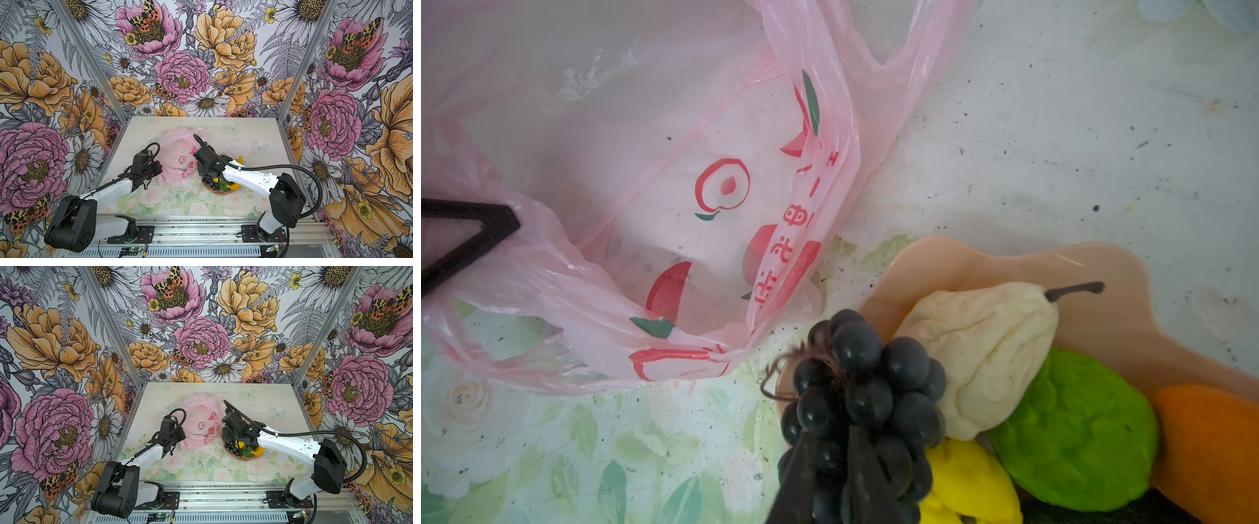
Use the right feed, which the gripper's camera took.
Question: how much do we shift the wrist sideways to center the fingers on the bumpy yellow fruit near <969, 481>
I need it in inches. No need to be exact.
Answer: right by 3

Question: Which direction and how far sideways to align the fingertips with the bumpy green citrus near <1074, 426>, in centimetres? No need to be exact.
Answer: right by 11

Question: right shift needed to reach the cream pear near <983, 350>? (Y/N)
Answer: Y

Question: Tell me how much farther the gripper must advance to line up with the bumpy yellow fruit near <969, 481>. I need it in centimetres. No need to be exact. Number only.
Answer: 2

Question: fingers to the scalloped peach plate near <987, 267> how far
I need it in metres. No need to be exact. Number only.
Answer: 0.13

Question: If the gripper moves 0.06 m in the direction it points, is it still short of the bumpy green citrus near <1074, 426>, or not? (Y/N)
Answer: N

